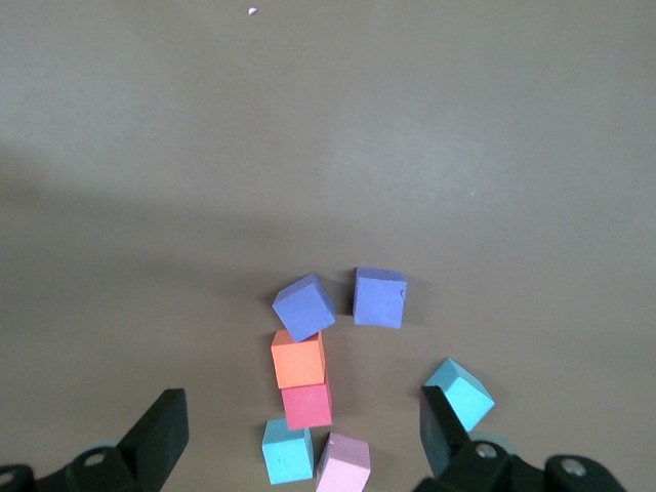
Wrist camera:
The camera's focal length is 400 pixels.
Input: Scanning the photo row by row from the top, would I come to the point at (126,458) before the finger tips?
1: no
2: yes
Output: 1: no
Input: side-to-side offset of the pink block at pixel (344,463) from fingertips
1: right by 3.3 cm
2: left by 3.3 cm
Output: 1: right by 3.3 cm
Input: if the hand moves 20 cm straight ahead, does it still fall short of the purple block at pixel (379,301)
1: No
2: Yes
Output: 2: Yes
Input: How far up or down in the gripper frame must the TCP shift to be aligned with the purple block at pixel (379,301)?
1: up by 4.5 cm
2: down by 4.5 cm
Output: 2: down by 4.5 cm
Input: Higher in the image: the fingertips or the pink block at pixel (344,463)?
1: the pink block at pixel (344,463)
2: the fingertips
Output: 2: the fingertips
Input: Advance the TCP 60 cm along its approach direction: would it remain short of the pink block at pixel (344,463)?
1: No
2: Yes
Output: 1: No
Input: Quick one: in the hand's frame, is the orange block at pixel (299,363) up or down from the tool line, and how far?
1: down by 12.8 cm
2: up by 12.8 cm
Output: 1: down by 12.8 cm
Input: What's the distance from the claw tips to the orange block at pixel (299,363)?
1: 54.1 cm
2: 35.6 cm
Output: 2: 35.6 cm
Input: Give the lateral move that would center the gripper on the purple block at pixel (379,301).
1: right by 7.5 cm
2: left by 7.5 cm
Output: 1: right by 7.5 cm
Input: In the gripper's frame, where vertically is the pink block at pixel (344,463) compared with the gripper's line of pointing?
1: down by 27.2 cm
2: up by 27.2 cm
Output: 1: down by 27.2 cm
